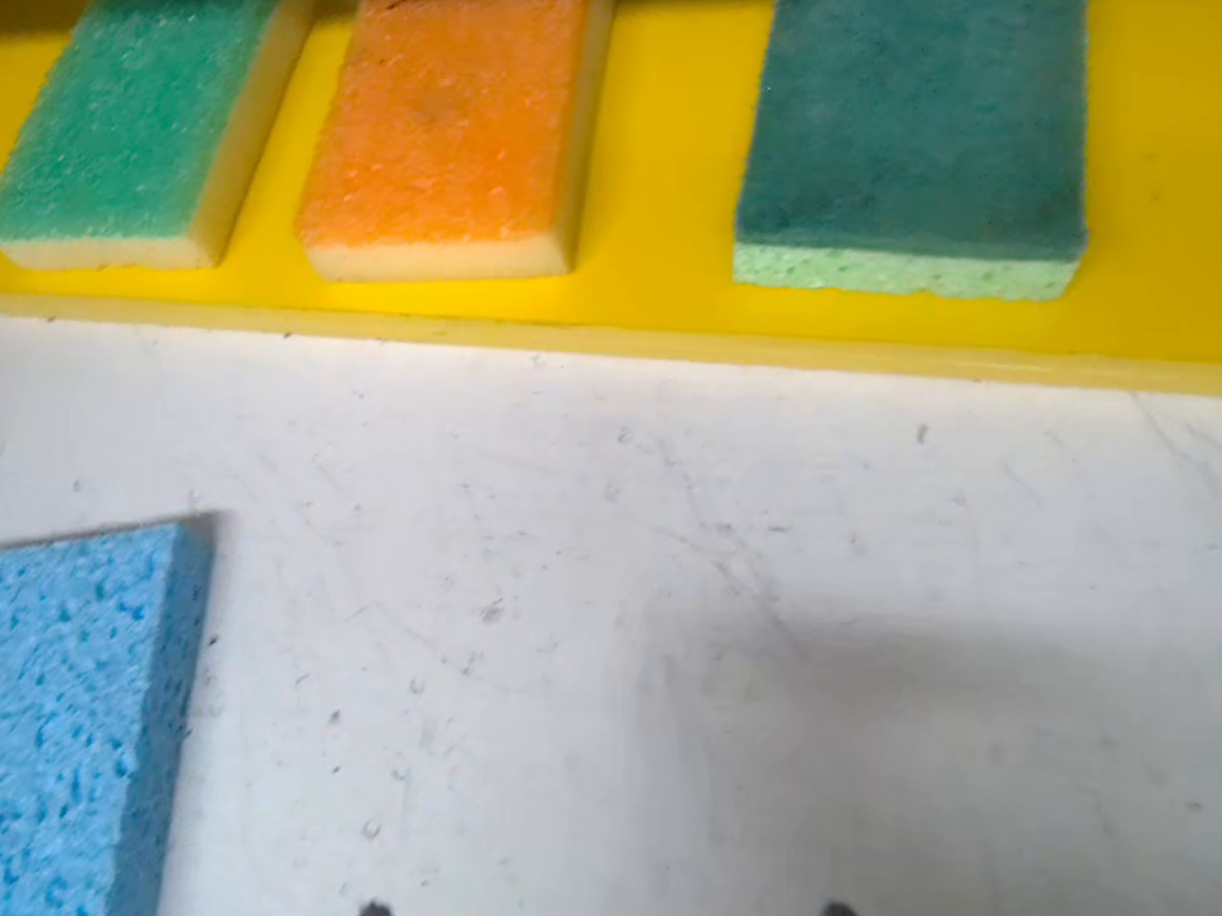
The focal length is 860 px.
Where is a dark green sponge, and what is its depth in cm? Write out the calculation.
Location: (916, 63)
Opposite edges: (762, 74), (1088, 74)
Apparent size = 1088 - 762 = 326 px
Physical size ≈ 6.9 cm
Distance from the camera = focal length × physical size / apparent size = 860 × 6.9 / 326 = 18.2 cm
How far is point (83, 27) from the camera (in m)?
0.270
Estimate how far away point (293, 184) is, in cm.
24.9
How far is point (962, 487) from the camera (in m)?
0.183
